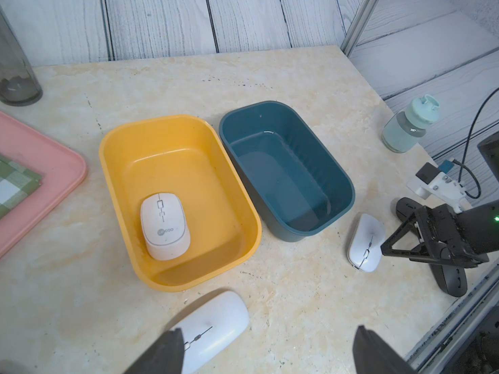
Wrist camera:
[request] my fingertips and the glossy white mouse at pixel (217, 322): how far apart in millimetres? Leave out the unit.
[reply] 215
[request] find the forward offset of the yellow box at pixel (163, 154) from the fingertips along the gripper's pointing direction
(Unit: millimetres) Leave out the unit.
[reply] 318
[request] In this picture, the yellow box is left of the gripper or right?
[reply] left
